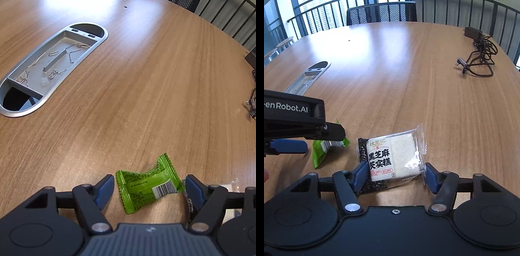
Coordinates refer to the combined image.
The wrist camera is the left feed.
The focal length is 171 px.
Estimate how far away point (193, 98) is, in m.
0.279
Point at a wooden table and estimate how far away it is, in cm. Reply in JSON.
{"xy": [152, 87], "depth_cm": 25.4}
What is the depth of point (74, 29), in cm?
25.3
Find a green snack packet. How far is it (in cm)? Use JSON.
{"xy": [148, 185], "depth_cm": 15.7}
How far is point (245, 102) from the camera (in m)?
0.356
